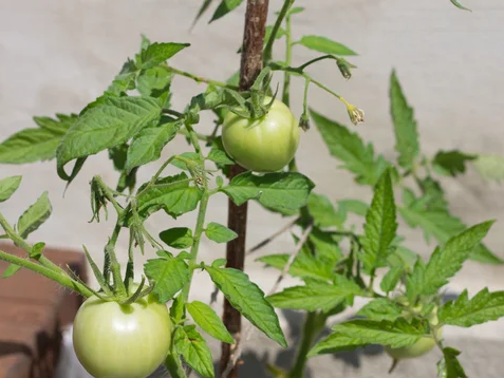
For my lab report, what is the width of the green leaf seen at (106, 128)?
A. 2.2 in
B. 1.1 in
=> B
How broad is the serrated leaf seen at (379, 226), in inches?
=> 1.0 in
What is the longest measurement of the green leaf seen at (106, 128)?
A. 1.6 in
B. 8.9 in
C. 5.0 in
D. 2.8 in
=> D
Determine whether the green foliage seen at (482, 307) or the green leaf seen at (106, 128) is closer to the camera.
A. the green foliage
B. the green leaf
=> B
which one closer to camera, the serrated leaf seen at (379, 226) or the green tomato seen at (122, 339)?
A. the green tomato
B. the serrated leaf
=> A
